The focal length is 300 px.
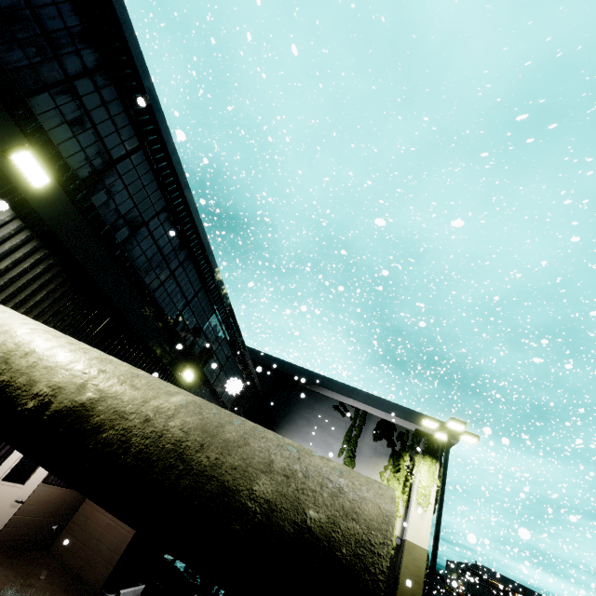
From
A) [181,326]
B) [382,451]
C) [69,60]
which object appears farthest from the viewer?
[382,451]

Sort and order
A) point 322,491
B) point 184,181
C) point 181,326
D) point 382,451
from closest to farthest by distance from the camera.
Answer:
point 322,491 → point 184,181 → point 181,326 → point 382,451

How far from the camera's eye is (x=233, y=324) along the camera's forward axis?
1038cm

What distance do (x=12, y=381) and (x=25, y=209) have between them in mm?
2670

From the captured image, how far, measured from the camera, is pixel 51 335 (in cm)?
313

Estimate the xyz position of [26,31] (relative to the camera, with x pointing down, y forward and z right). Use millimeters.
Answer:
(-3266, 3648, -3323)

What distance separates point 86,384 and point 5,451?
6.74 m

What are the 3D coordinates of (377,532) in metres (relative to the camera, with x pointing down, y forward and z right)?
(1.47, 1.86, 0.50)

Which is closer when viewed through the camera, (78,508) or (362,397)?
(78,508)

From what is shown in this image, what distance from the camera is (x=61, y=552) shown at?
27.8ft

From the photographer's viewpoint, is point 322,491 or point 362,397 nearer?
point 322,491

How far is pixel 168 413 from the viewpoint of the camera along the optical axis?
243cm

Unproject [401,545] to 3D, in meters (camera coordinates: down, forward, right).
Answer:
(11.39, 13.73, 4.78)

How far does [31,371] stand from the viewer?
2.66 meters

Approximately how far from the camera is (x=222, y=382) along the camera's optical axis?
450 inches

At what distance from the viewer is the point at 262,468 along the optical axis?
2.12 metres

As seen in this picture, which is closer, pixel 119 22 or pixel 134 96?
pixel 119 22

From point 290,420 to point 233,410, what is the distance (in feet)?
18.5

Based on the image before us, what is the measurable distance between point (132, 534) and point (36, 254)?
8711 millimetres

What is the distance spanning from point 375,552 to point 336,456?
16080mm

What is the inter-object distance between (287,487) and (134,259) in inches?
220

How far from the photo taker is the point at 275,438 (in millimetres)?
2449

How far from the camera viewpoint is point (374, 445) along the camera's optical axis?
646 inches
